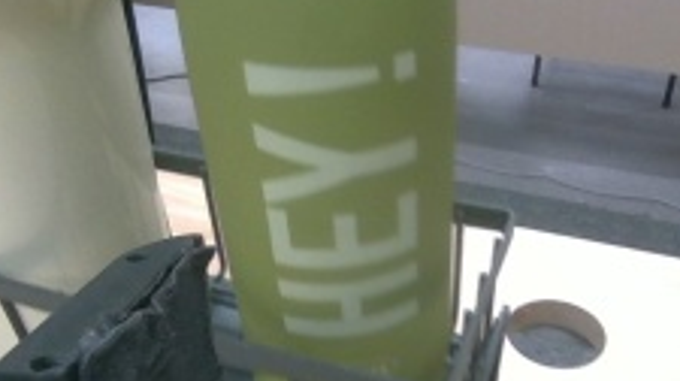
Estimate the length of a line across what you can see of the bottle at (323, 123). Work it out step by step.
Actual size ≈ 6.5 cm
Edge pixels: (197, 123), (454, 123)
Size in pixels = 454 - 197 = 257 px
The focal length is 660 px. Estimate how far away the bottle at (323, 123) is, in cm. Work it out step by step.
Distance = focal length × actual size / size in pixels = 660 × 6.5 / 257 = 16.7 cm
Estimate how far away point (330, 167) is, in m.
0.155
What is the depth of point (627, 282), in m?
0.366
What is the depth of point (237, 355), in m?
0.185
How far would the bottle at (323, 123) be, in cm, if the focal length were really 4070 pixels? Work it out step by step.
Distance = focal length × actual size / size in pixels = 4070 × 6.5 / 257 = 102.9 cm
